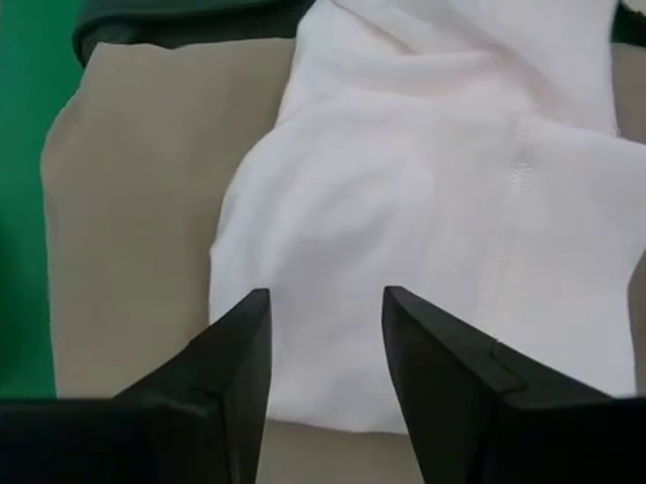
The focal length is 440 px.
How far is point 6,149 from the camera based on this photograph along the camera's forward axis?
20.6cm

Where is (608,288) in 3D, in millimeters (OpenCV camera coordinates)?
(90, 15, 146)

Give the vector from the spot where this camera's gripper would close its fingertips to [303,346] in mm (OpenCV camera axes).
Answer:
(-6, 13, 24)

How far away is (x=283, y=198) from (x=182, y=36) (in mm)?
107

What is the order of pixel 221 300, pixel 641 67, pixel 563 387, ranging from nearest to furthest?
1. pixel 563 387
2. pixel 221 300
3. pixel 641 67

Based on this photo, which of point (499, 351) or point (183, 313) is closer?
point (499, 351)

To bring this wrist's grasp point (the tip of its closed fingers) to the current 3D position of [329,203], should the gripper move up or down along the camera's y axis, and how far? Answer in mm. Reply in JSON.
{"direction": "up", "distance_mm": 30}

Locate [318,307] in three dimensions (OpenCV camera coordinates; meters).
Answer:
(-0.002, 0.020, 0.134)

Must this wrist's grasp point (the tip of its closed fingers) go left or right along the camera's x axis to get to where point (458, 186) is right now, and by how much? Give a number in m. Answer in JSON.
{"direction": "right", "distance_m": 0.042}

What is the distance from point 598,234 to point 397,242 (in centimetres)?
6.4

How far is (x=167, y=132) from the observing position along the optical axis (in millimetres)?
164

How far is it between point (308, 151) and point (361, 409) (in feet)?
0.27

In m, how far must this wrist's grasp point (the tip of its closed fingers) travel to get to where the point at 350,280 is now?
0.03

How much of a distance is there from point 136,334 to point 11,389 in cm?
9.4

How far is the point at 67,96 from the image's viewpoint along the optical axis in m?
0.21

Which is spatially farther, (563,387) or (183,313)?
(183,313)

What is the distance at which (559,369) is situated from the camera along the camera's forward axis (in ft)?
0.46

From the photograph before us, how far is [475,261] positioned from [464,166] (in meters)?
0.03

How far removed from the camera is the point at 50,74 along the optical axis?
0.21 meters

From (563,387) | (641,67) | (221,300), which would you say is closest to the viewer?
(563,387)

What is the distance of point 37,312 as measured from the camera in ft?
0.66

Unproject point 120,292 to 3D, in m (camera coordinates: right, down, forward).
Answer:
(-0.079, 0.020, 0.164)

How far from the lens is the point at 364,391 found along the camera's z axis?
5.40 inches

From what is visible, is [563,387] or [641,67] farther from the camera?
[641,67]

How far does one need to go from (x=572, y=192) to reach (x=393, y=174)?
57 mm

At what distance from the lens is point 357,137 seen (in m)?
0.14

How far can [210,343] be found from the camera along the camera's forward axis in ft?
0.24
